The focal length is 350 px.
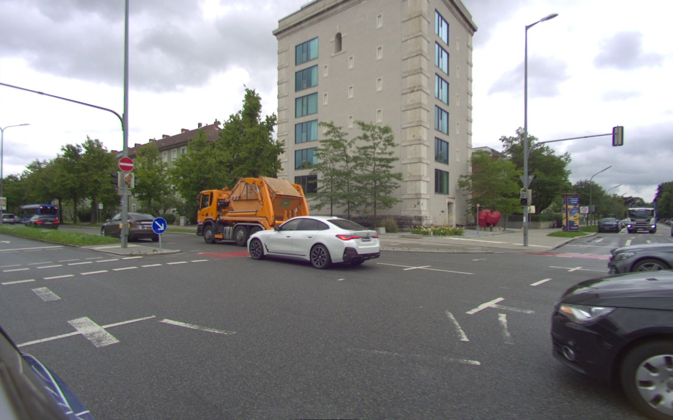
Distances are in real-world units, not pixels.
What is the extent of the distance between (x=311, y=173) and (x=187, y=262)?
26.5m

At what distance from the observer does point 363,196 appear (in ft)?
88.4

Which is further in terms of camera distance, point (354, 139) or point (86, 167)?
point (86, 167)

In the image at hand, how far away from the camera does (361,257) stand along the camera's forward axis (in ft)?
28.3

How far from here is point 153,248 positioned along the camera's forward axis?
1501cm

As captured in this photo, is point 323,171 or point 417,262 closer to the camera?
point 417,262

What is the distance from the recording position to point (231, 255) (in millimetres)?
13042

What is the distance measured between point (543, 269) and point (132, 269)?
38.3ft

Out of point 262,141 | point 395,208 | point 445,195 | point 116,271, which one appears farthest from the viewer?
point 445,195

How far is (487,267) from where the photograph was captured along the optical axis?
34.5 ft

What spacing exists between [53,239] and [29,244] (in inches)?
61.3

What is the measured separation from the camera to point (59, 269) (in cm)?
935

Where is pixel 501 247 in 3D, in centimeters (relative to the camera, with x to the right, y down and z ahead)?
(906, 203, 1862)

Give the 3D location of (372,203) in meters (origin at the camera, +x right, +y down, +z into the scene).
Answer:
(3.36, -0.45, 28.40)

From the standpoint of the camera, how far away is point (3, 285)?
7.32m

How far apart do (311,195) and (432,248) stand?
647 centimetres

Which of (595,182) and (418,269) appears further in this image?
(595,182)

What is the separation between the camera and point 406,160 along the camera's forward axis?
2967 cm

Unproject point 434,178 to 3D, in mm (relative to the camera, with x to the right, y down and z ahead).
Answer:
(9179, -2627, 30997)

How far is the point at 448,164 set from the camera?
33.6m

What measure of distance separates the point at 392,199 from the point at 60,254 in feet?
63.7

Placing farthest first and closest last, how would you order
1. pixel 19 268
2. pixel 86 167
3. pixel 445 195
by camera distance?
pixel 86 167 > pixel 445 195 > pixel 19 268

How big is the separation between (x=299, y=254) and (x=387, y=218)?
1793 cm
